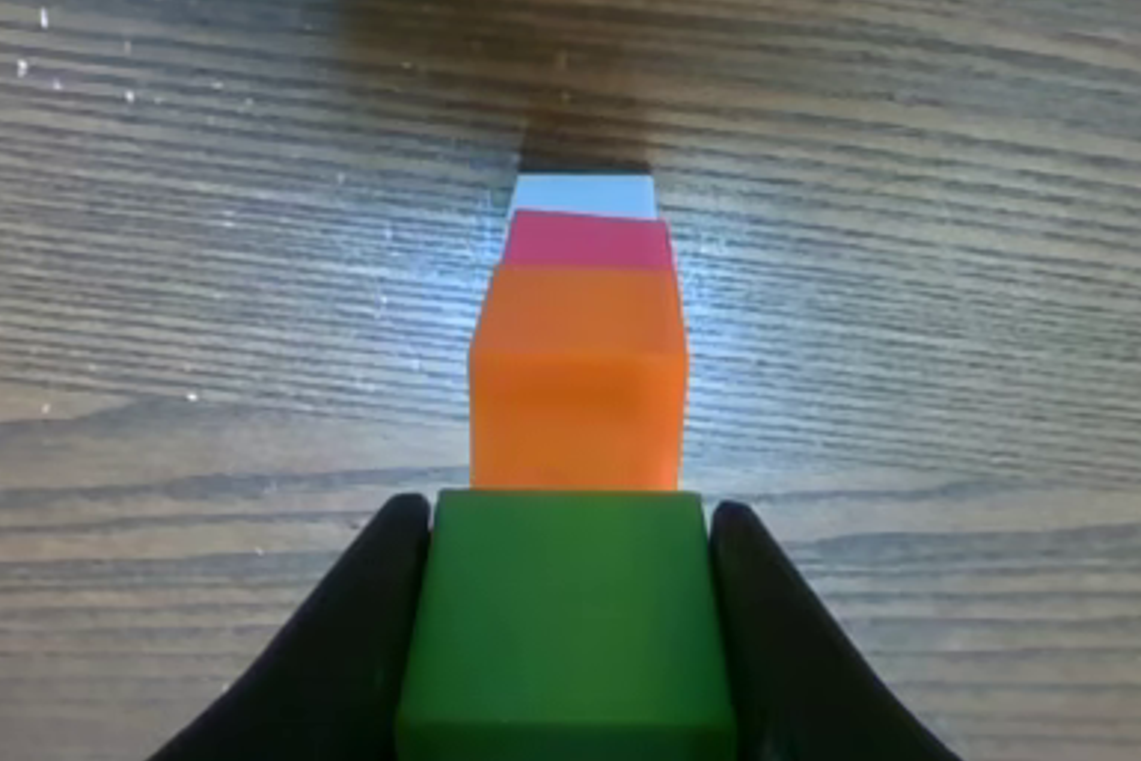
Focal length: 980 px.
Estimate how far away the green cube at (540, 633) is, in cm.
8.3
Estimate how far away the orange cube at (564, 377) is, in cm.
11.9
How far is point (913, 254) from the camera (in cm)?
18.8
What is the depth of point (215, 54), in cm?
17.9
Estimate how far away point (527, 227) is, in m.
0.15
